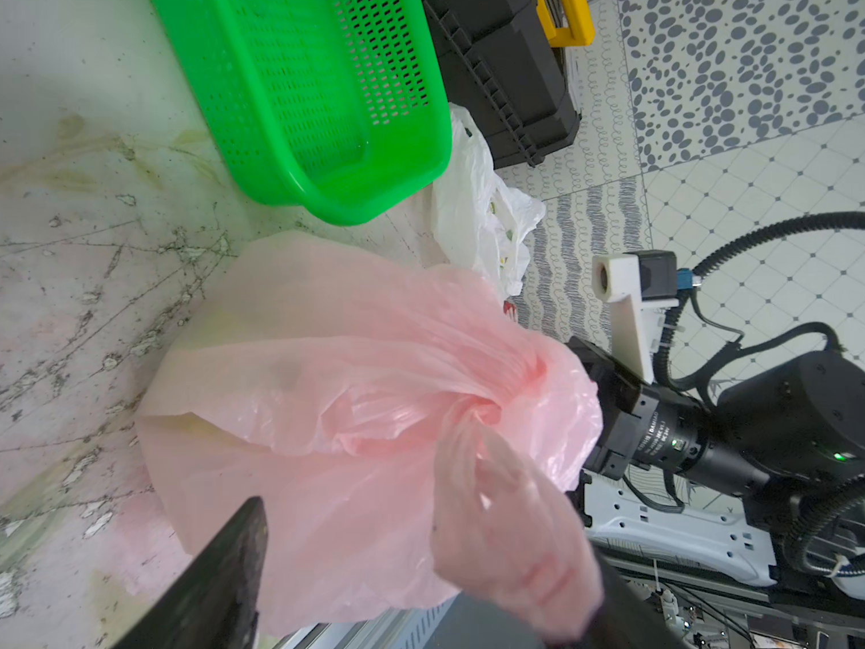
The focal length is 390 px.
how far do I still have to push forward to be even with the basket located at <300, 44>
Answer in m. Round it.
approx. 0.38 m
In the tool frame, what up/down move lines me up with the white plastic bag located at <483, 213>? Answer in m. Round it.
down: 0.04 m
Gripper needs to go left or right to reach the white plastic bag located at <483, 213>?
right
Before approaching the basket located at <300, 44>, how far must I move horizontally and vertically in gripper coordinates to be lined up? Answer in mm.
left: 95 mm, up: 126 mm
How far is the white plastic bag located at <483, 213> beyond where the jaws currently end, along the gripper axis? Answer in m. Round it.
approx. 0.42 m
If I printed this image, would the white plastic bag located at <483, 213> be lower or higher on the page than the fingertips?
higher
